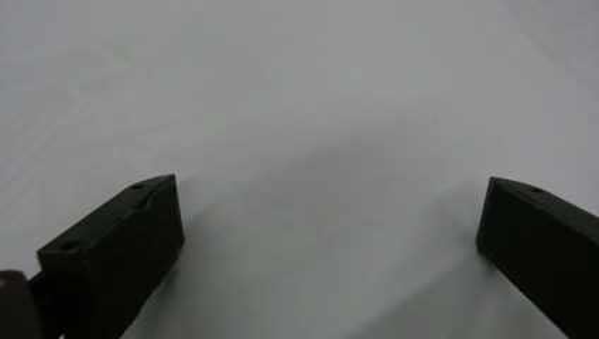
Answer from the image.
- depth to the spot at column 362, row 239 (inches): 4.3
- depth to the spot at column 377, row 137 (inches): 4.9
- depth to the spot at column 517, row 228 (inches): 2.9
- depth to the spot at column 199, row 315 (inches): 3.8
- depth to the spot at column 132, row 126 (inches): 4.9
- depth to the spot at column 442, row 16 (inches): 6.0
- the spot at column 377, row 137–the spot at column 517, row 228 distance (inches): 2.4
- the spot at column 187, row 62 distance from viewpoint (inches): 5.5
